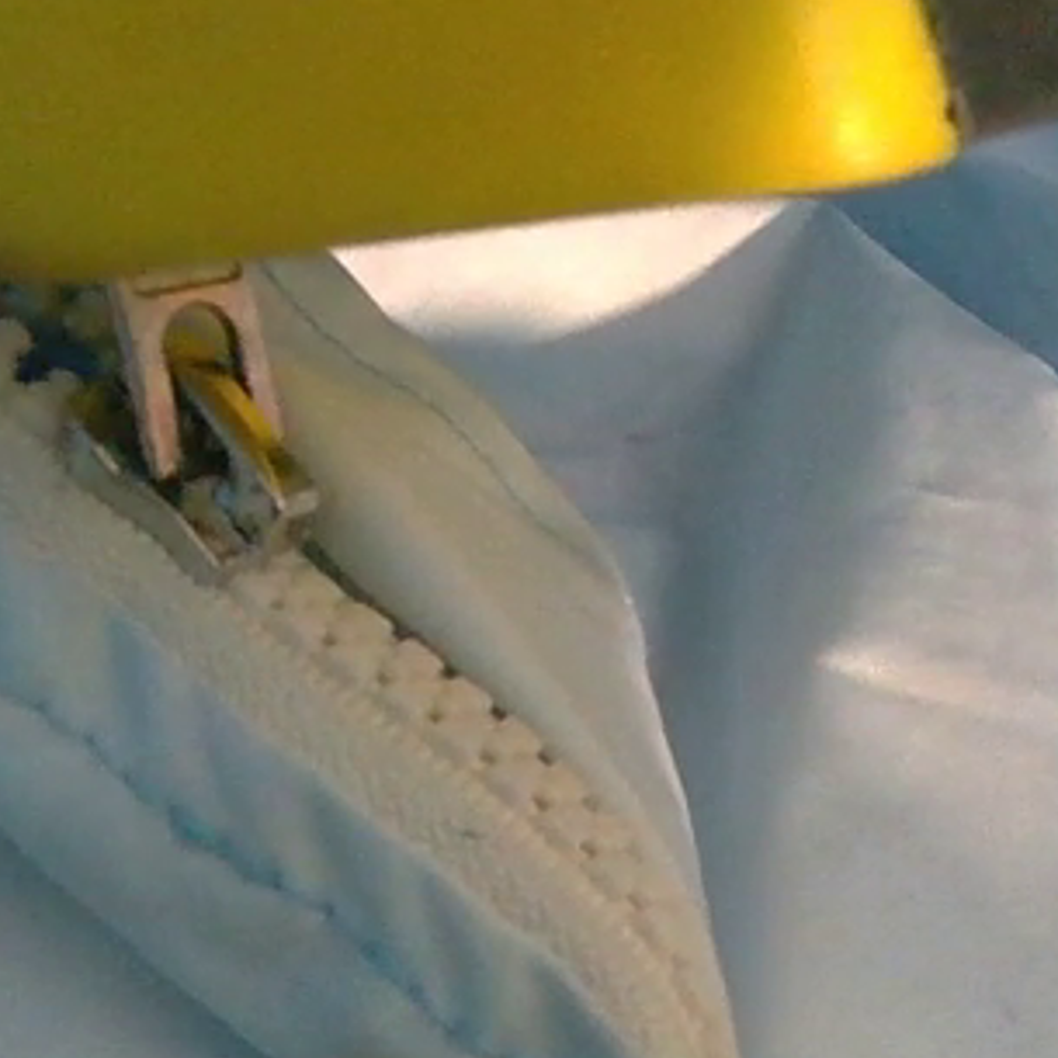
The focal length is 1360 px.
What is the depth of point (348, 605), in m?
0.080
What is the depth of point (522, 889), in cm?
7.6
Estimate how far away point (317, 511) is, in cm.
7.9
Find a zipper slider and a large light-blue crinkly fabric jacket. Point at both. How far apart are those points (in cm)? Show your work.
Zipper slider: at (189, 456), depth ≈ 7.5 cm
Large light-blue crinkly fabric jacket: at (914, 685), depth ≈ 16.4 cm
Difference in the image plane ≈ 5.6 cm
Depth difference = 16.4 - 7.5 = 8.9 cm
Distance = √(difference in the image plane² + depth difference²) = √(5.6² + 8.9²) = 10.5 cm
